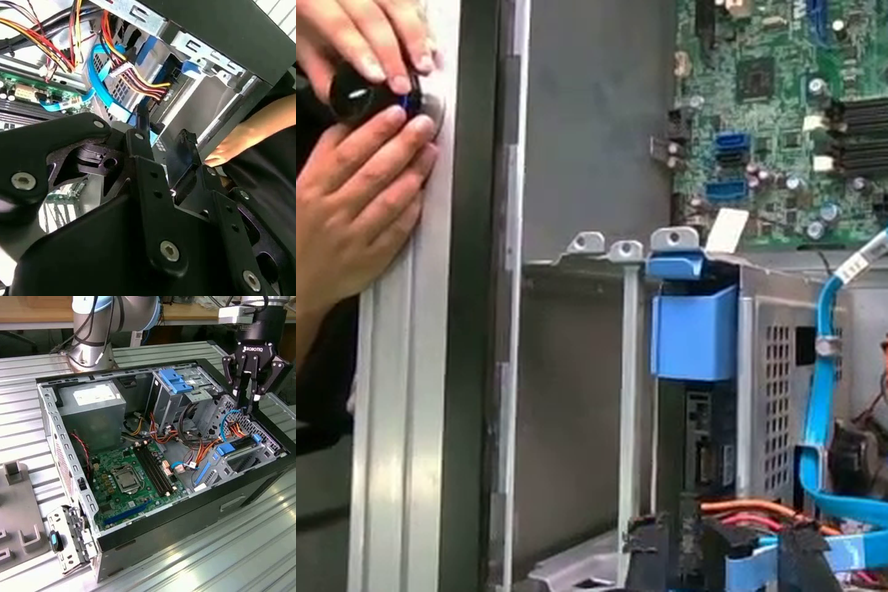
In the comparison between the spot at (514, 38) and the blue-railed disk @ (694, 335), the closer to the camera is the blue-railed disk @ (694, 335).
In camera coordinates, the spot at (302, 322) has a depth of 561 mm.
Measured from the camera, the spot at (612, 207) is 346 mm away.
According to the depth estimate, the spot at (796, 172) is 349 mm from the camera.
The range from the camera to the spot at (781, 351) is 254 mm.
